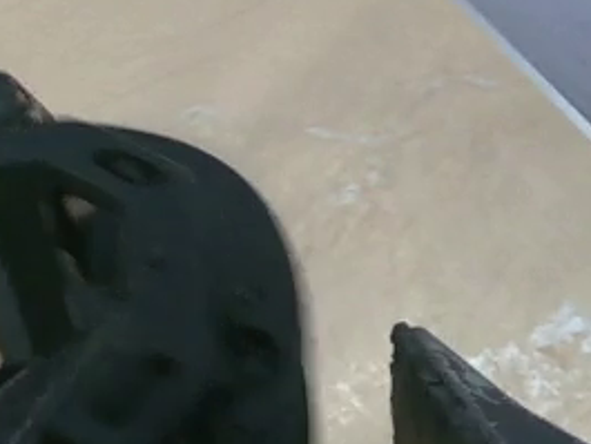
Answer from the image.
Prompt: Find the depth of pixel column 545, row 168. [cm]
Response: It's roughly 37.7 cm from the lens.

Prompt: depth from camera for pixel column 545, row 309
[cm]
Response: Pixel column 545, row 309 sits about 36.4 cm away.

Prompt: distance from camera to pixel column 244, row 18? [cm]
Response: I'd say 39.1 cm.

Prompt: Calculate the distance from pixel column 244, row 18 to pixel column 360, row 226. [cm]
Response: It's about 9.7 cm.

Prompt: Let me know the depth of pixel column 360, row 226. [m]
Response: Pixel column 360, row 226 sits about 0.371 m away.

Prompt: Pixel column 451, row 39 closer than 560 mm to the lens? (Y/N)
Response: Y

